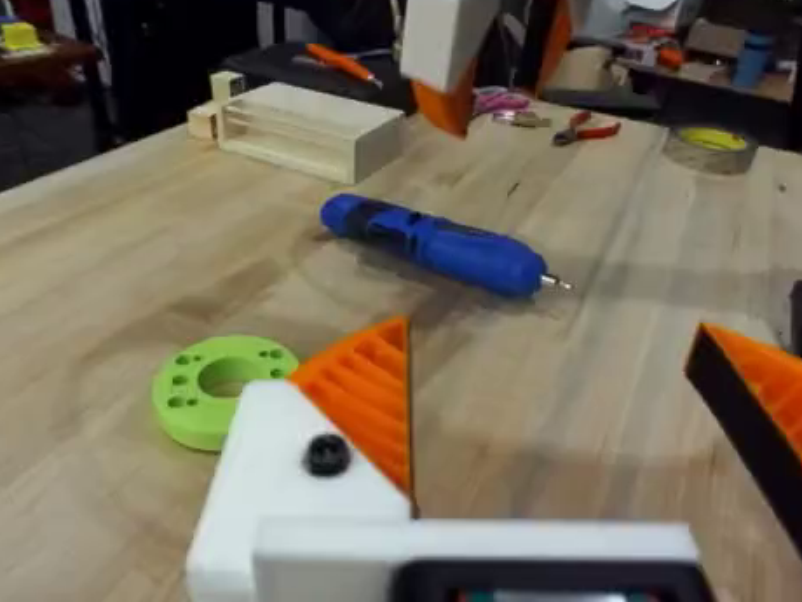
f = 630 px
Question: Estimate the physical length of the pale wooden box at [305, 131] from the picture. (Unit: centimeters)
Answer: Approx. 21 cm.

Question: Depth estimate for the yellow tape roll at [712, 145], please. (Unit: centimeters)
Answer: Approx. 78 cm.

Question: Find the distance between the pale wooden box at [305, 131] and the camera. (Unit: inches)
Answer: Approx. 28 in.

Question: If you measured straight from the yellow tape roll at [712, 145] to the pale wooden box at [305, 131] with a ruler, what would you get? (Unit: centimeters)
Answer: Approx. 49 cm.

